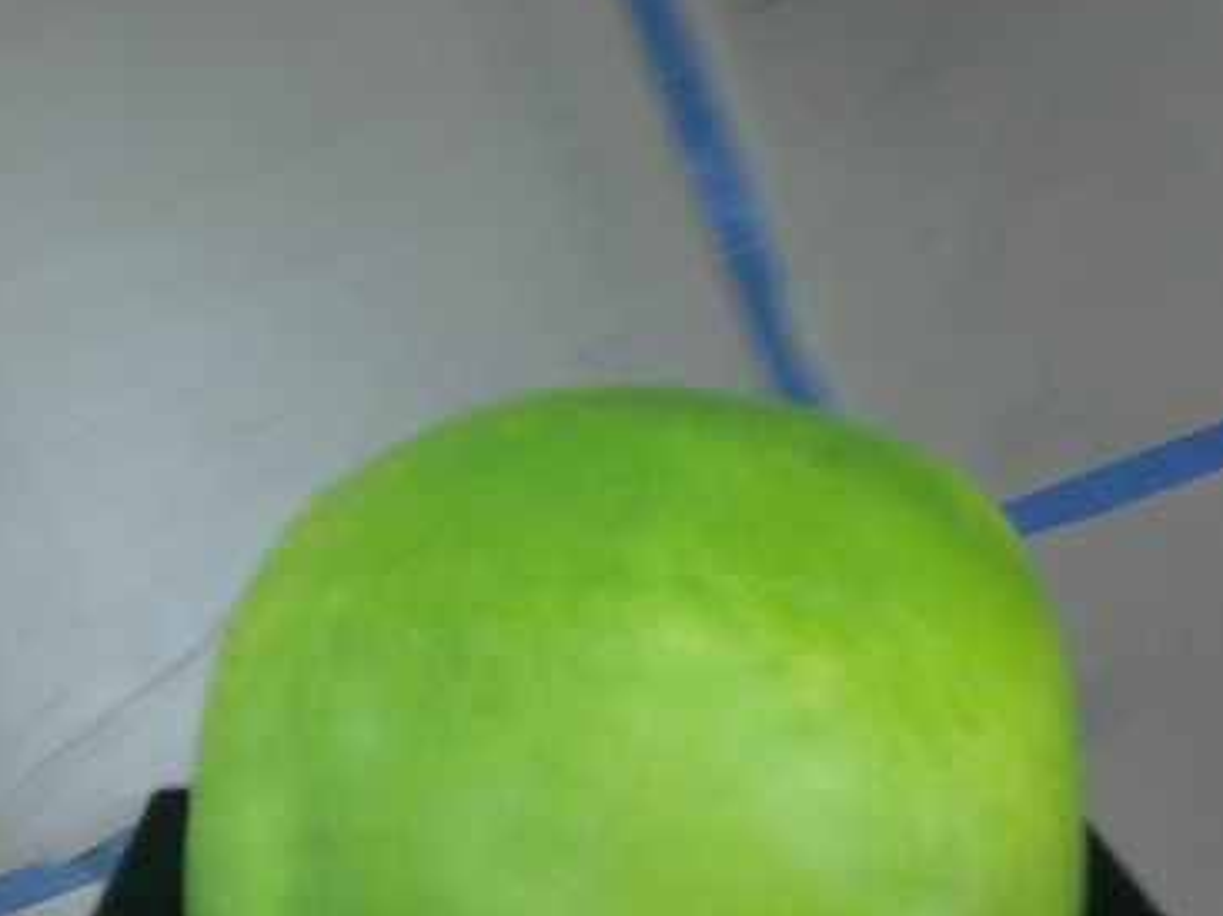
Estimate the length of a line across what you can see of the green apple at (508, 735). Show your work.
Real size ≈ 7.1 cm
Endpoints: (202, 735), (1074, 735)
Apparent size = 1074 - 202 = 872 px
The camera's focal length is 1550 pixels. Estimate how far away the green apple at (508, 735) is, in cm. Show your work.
Depth = focal length * real size / apparent size = 1550 * 7.1 / 872 = 12.6 cm
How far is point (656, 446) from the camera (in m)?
0.14
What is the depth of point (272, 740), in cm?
12.4
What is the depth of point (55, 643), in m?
0.33
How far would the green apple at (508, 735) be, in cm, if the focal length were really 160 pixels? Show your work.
Depth = focal length * real size / apparent size = 160 * 7.1 / 872 = 1.3 cm
